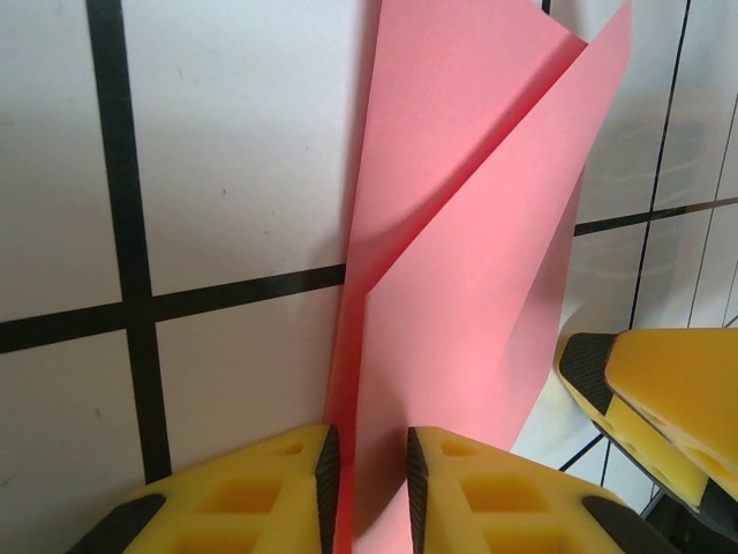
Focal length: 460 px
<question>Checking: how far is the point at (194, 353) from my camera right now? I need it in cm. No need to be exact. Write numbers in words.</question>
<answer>Seven centimetres</answer>
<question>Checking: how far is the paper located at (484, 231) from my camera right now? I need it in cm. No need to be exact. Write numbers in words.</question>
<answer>Eleven centimetres</answer>
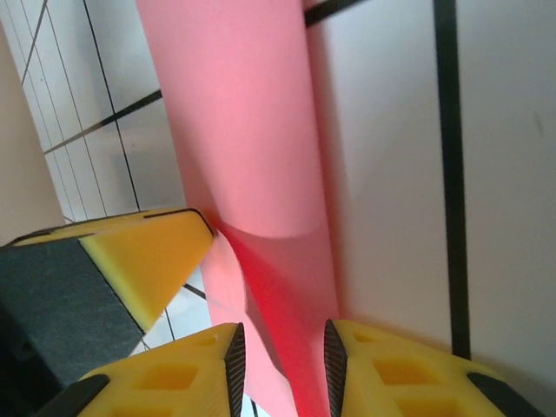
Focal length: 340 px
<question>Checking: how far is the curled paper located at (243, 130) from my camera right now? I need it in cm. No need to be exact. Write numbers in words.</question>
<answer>Ten centimetres</answer>
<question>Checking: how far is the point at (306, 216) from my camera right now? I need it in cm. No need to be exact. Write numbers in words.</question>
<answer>Nine centimetres</answer>
